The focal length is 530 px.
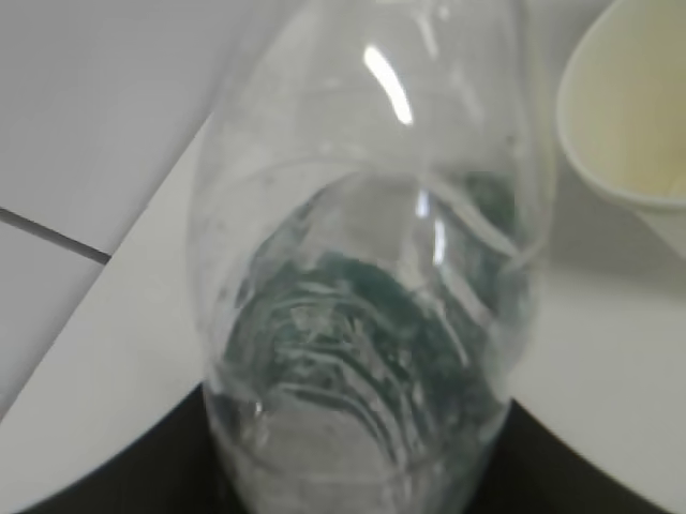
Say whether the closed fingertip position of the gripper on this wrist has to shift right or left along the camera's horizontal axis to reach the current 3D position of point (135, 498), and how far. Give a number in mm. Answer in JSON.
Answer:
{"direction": "left", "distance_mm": 28}

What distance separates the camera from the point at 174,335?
34.4cm

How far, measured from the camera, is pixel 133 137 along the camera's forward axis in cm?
39.9

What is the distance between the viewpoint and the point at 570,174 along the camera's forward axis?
10.06 inches

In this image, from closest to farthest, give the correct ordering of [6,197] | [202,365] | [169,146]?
[202,365] < [6,197] < [169,146]

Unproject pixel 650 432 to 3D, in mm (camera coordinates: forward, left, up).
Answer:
(199, -115, -72)

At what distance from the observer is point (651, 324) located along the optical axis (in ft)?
0.70

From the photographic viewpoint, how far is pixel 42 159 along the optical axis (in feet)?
1.17

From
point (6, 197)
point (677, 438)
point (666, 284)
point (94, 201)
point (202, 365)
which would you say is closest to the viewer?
point (677, 438)

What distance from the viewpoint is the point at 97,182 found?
389mm

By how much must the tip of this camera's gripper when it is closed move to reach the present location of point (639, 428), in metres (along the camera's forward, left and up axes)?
(0.081, -0.110, -0.040)

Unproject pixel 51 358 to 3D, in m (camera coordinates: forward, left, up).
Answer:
(0.399, 0.218, -0.089)

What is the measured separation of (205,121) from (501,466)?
0.41 meters

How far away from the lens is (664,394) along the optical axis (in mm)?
202

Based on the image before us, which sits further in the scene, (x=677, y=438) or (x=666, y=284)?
(x=666, y=284)

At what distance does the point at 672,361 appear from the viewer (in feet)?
0.67

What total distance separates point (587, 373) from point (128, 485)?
19.7 centimetres

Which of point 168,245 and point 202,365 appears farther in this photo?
point 168,245

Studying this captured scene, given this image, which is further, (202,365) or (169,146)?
(169,146)

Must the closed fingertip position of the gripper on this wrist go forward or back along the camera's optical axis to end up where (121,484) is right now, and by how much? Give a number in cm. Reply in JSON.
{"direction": "back", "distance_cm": 5.0}

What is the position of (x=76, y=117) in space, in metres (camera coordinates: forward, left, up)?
(0.364, 0.182, 0.084)

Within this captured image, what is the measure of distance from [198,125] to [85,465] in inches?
10.32

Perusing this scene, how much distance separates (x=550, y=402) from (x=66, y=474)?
30.2cm

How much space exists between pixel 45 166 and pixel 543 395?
0.34 m

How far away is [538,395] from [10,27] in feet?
1.16

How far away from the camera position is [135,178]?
41.1 centimetres

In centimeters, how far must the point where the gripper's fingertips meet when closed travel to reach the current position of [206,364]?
21.3
